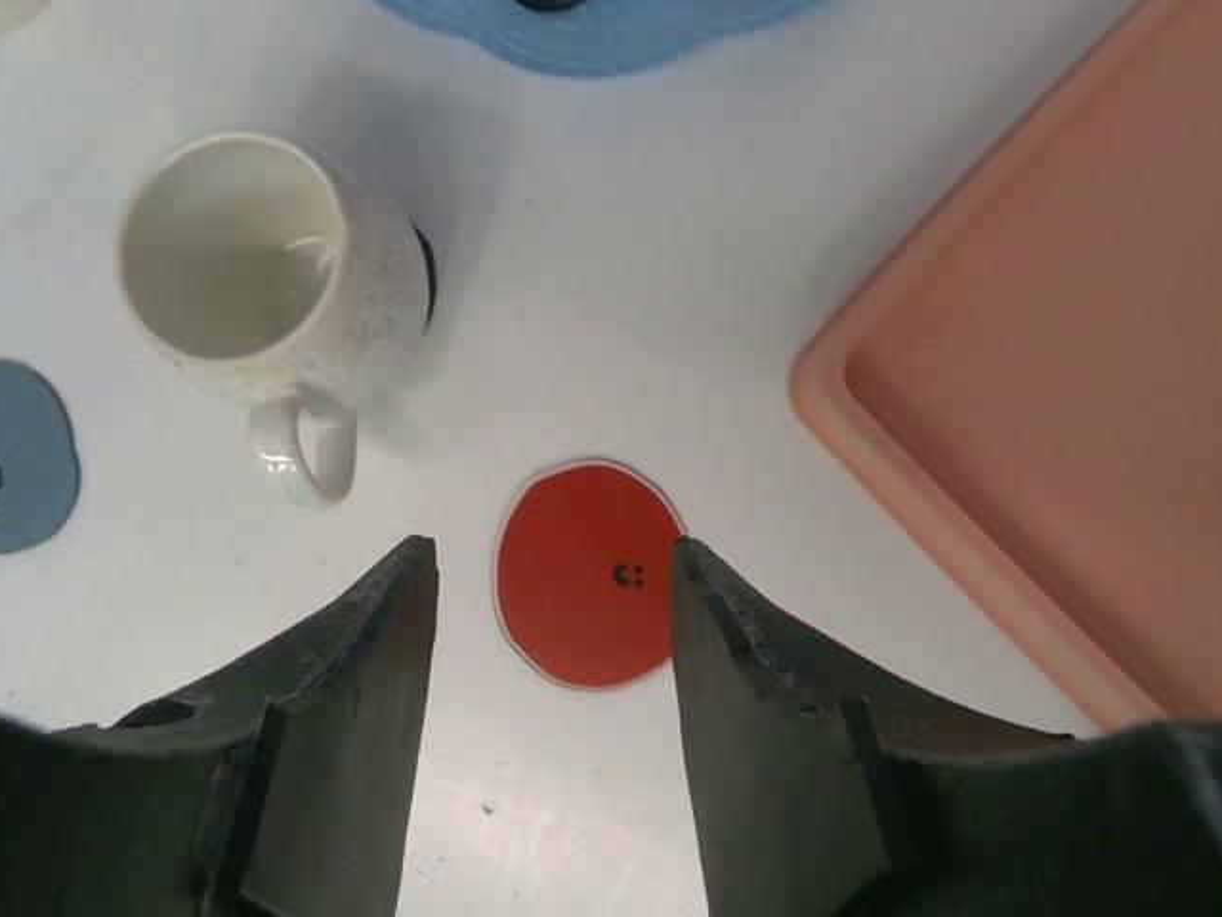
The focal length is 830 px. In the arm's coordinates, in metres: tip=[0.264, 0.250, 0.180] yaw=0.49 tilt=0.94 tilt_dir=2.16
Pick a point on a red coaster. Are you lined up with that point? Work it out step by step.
Red coaster: pixel (589, 554)
Going straight down, the gripper lands at: (615, 521)
Error right in the image: about -0.011 m
Error up in the image: about -0.014 m
Image right, in the arm's axes = (cos(yaw), sin(yaw)) = (cos(0.49), sin(0.49)) = (0.882, 0.471)
Image up, in the arm's axes = (-sin(yaw), cos(yaw)) = (-0.471, 0.882)
Move = error right * image right + error up * image up = -0.011 * (0.882, 0.471) + (-0.014) * (-0.471, 0.882) = (-0.003, -0.018) m
Goal = tip + move = (0.264, 0.250) + (-0.003, -0.018) = (0.261, 0.232) m
Distance to move = sqrt((-0.003)^2 + (-0.018)^2) = 0.018 m
Lined up (within 0.02 m)? 0.018 < 0.02, so yes
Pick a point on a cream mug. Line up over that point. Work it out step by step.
Cream mug: pixel (262, 258)
Going straight down, the gripper lands at: (615, 521)
Error right in the image: about -0.138 m
Error up in the image: about 0.102 m
Image right, in the arm's axes = (cos(yaw), sin(yaw)) = (cos(0.49), sin(0.49)) = (0.882, 0.471)
Image up, in the arm's axes = (-sin(yaw), cos(yaw)) = (-0.471, 0.882)
Move = error right * image right + error up * image up = -0.138 * (0.882, 0.471) + 0.102 * (-0.471, 0.882) = (-0.170, 0.025) m
Goal = tip + move = (0.264, 0.250) + (-0.170, 0.025) = (0.094, 0.275) m
Distance to move = sqrt((-0.170)^2 + 0.025^2) = 0.172 m
Lined up already (within 0.02 m)? 0.172 >= 0.02, so no
